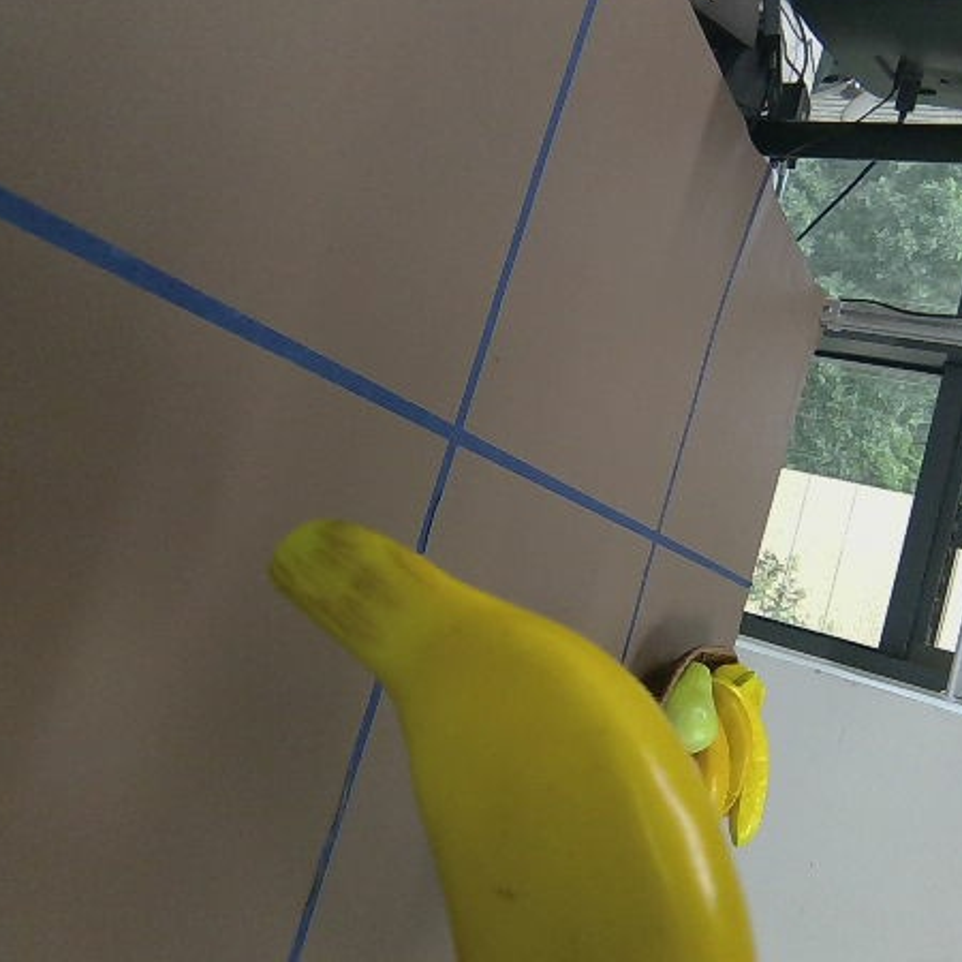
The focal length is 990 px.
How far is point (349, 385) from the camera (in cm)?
51.8
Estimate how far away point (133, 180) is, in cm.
38.2
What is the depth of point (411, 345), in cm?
55.7
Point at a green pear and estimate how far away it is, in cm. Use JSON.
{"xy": [691, 715], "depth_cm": 95.6}
